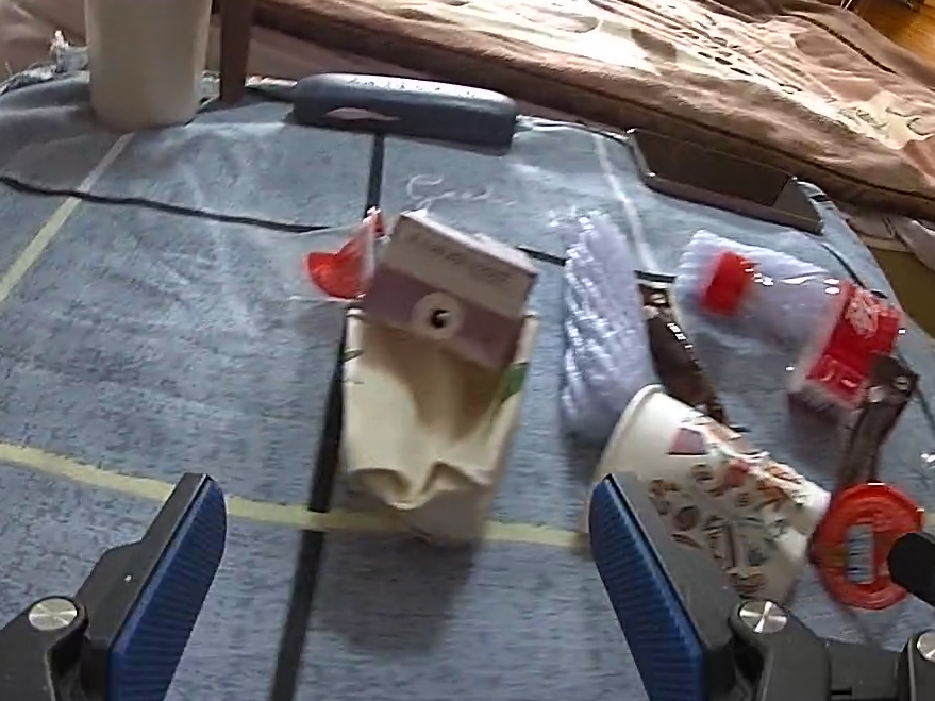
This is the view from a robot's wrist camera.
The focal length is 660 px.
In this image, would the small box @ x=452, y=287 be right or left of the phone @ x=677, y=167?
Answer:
Left.
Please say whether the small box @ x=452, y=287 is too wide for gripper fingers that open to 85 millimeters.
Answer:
No.
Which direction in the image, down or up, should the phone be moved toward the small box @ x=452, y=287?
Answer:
Down.
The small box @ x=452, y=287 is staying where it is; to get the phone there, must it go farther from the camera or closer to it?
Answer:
Closer.
